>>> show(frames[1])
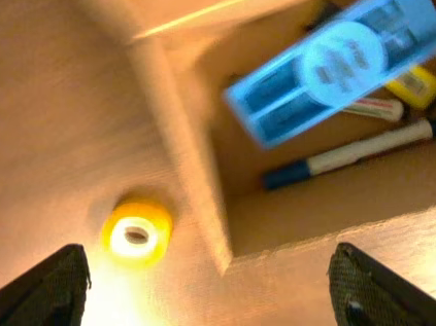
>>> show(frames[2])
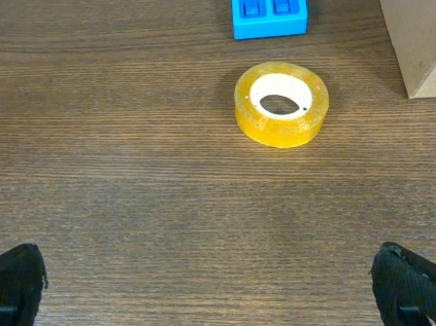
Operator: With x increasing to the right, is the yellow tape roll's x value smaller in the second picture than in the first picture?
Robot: no
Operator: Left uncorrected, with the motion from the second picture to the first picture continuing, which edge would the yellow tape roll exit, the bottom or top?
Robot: bottom
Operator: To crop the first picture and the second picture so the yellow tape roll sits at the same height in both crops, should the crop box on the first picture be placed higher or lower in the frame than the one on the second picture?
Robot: lower
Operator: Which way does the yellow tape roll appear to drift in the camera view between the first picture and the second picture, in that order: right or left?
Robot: right
